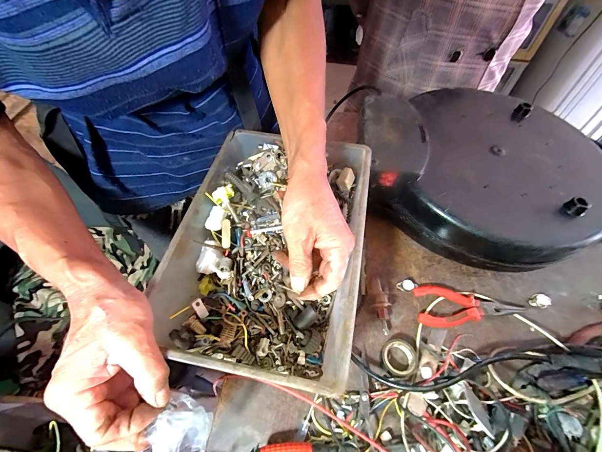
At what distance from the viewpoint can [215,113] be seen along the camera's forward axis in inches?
14.57

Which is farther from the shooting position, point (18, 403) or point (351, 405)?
point (18, 403)

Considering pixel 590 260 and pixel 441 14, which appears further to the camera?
pixel 441 14

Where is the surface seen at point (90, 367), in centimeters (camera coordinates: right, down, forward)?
(-15.4, 10.4, 20.4)

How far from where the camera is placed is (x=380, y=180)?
396 mm

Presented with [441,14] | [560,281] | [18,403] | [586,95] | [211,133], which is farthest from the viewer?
[586,95]

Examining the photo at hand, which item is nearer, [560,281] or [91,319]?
[91,319]

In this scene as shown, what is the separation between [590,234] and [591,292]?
122 mm

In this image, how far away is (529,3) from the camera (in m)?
0.558

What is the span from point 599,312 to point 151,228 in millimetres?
680

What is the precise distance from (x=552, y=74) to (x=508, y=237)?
148.7cm

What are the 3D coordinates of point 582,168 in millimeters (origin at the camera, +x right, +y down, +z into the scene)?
(408, -83, 404)

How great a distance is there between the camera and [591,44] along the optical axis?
112.8 cm

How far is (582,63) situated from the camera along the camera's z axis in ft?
3.910

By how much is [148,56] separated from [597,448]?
58.6 centimetres

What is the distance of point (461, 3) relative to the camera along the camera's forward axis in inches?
21.77

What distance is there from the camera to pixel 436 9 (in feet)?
1.865

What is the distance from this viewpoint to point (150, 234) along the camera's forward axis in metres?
0.465

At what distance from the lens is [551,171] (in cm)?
40.1

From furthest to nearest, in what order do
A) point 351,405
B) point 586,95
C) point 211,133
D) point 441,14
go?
point 586,95, point 441,14, point 211,133, point 351,405

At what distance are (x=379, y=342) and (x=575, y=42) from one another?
1642mm

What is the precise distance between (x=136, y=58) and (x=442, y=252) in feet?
1.380

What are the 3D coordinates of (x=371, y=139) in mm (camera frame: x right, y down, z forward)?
(104, -127, 409)
